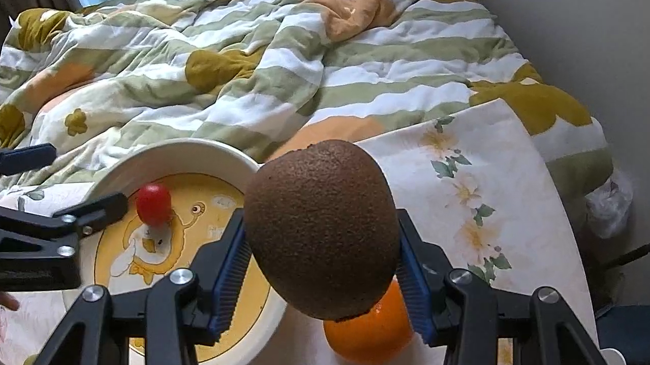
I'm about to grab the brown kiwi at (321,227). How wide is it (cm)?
4.7 centimetres
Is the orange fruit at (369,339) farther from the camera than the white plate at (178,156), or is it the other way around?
The white plate sits farther back.
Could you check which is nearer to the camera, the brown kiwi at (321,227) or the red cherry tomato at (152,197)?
I'd say the brown kiwi.
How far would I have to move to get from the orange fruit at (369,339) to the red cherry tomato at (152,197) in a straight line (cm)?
~19.0 centimetres
